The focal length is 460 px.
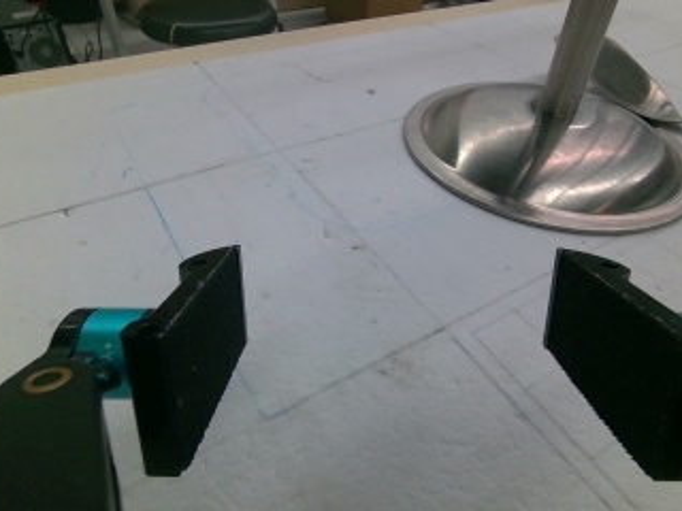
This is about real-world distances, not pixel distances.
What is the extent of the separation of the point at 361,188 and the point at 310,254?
0.049 m

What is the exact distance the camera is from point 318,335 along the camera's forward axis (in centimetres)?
15.0

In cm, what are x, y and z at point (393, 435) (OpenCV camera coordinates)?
(1.4, 4.9, 12.6)

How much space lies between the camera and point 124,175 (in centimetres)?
21.3

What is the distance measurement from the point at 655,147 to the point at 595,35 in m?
0.074

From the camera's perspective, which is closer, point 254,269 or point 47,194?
point 254,269

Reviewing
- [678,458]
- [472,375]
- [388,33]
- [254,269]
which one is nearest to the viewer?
[678,458]

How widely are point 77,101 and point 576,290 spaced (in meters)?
0.280

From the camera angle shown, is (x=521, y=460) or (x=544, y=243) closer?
(x=521, y=460)

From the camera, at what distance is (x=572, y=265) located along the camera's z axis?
3.59 inches

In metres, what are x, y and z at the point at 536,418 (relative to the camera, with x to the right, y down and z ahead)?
(0.056, 0.046, 0.130)

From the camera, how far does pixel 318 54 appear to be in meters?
0.328

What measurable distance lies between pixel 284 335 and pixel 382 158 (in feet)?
0.380

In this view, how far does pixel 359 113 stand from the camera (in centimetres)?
26.3

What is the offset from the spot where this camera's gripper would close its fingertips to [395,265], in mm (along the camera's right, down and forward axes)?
(8, -4, 61)

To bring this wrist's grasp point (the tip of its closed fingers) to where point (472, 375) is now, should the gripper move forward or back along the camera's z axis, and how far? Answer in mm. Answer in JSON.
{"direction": "forward", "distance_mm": 26}

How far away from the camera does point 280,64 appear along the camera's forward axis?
31.3cm

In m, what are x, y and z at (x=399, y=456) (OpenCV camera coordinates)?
(0.016, 0.053, 0.121)

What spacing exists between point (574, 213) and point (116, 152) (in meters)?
0.214

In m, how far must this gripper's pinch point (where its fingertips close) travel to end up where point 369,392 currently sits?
0.039

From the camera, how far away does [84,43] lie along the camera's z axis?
1787 mm

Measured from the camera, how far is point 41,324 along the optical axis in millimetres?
150

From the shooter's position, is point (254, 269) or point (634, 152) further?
point (634, 152)

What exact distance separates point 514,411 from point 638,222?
11.4 centimetres

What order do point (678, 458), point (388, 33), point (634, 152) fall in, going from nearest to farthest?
point (678, 458)
point (634, 152)
point (388, 33)

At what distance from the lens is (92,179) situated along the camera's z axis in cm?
21.0

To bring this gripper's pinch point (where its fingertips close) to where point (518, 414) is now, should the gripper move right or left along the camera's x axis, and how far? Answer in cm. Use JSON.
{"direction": "right", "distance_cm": 3.9}
